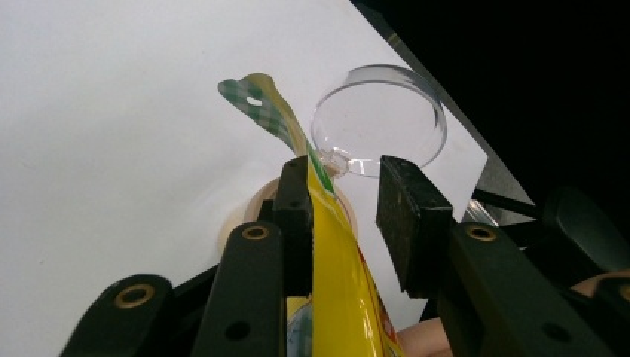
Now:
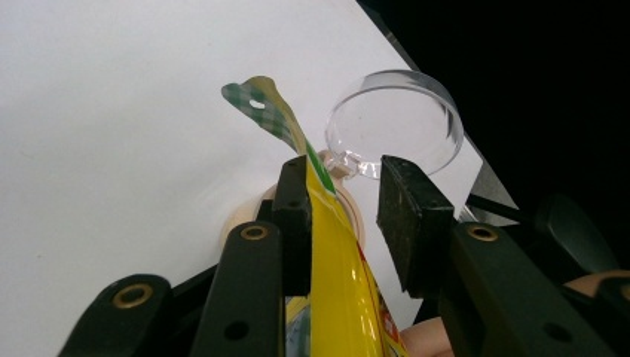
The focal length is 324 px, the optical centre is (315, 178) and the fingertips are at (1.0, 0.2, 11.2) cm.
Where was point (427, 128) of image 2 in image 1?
[413, 123]
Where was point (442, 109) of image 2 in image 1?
[426, 103]
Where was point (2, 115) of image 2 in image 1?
[4, 129]
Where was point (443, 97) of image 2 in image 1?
[425, 91]
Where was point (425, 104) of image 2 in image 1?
[409, 99]
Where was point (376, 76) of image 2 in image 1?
[362, 70]
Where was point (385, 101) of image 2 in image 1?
[370, 96]
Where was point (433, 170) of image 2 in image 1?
[422, 165]
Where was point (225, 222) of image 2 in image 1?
[223, 223]
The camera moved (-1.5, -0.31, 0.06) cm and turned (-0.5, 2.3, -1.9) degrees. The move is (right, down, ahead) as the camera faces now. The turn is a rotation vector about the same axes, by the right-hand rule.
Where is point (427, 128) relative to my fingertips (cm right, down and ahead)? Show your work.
Match in image 1: (413, 123)
Lens distortion: small
Corrected for the turn = (413, 123) rotated by (0.5, -2.3, 1.9) degrees = (401, 124)
Parallax in x = 401 - 427 = -26 px
Pixels from centre = 401 - 315 = 86 px
Depth = (focal length · move right - pixels from centre · move ahead) / parallax = (324 · (-1.5) - 86 · 0.06) / (-26) = (-486 - 5.16) / (-26) = -491.16 / (-26) = 18.9 cm
Right of the camera = (x - centre x) · depth / focal length = (427 - 315) · 18.9 / 324 = 6.5 cm
Down from the camera = (y - centre y) · depth / focal length = (128 - 178) · 18.9 / 324 = -2.9 cm
From the fingertips = (right, down, depth) - fingertips = (6.5, -2.9, 18.9) - (1.0, 0.2, 11.2) = (5.5, -3.1, 7.7) cm
Between the fingers? no
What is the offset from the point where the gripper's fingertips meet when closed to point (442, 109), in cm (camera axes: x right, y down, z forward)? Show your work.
Match in image 1: (426, 103)
Lens distortion: small
Corrected for the turn = (426, 103) rotated by (0.5, -2.3, 1.9) degrees = (414, 104)
Parallax in x = 414 - 442 = -28 px
Pixels from centre = 414 - 315 = 99 px
Depth = (focal length · move right - pixels from centre · move ahead) / parallax = (324 · (-1.5) - 99 · 0.06) / (-28) = (-486 - 5.94) / (-28) = -491.94 / (-28) = 17.6 cm
Right of the camera = (x - centre x) · depth / focal length = (442 - 315) · 17.6 / 324 = 6.9 cm
Down from the camera = (y - centre y) · depth / focal length = (109 - 178) · 17.6 / 324 = -3.7 cm
From the fingertips = (right, down, depth) - fingertips = (6.9, -3.7, 17.6) - (1.0, 0.2, 11.2) = (5.9, -3.9, 6.4) cm
Between the fingers? no
